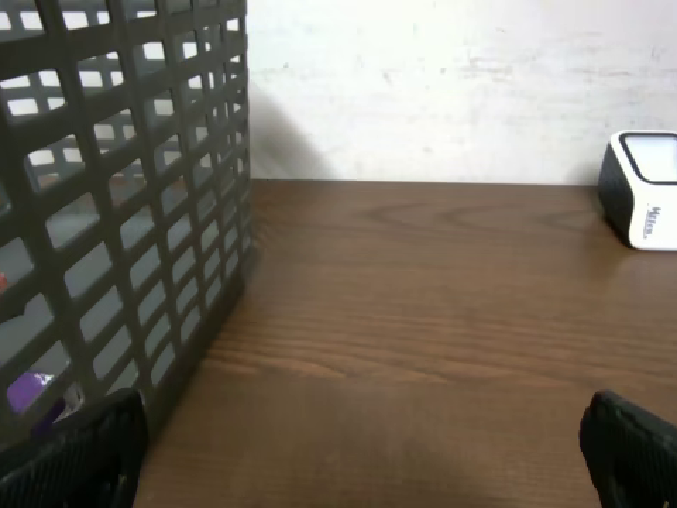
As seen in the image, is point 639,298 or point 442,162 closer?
point 639,298

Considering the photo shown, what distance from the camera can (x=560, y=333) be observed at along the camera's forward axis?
34.5 centimetres

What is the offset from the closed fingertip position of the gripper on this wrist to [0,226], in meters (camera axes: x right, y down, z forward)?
(-0.105, -0.042, 0.046)

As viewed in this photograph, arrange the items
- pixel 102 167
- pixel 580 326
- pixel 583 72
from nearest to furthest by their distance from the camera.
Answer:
pixel 102 167
pixel 580 326
pixel 583 72

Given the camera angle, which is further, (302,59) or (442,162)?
(442,162)

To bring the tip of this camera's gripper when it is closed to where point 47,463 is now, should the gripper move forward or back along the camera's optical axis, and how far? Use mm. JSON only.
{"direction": "back", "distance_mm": 23}

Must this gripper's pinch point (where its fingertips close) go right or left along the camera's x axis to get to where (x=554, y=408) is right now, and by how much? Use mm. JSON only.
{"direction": "right", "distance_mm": 137}

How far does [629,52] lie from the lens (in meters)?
0.480

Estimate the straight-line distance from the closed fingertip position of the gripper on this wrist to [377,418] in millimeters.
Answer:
207

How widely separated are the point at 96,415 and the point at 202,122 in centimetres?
21.1

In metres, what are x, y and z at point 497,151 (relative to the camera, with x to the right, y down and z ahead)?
(0.197, -0.127, 0.558)

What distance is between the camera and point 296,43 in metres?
0.520

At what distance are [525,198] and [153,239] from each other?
1.470ft

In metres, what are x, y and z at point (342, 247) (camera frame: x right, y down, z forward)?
(0.004, -0.006, 0.466)

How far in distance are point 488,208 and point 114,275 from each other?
0.425m

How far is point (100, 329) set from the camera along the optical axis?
195 millimetres

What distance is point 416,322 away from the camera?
1.196 ft

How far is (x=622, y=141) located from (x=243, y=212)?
0.389 m

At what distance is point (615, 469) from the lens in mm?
82

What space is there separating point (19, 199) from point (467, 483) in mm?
246

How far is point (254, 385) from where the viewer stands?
31.7 centimetres

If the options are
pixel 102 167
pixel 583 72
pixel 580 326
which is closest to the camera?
pixel 102 167

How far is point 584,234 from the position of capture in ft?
1.513

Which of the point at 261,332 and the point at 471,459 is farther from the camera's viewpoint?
the point at 261,332

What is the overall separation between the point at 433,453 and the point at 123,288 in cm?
19.2

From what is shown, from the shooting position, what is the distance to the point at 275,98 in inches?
21.91

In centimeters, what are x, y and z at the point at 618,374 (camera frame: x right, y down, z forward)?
(19.5, 8.4, 30.7)
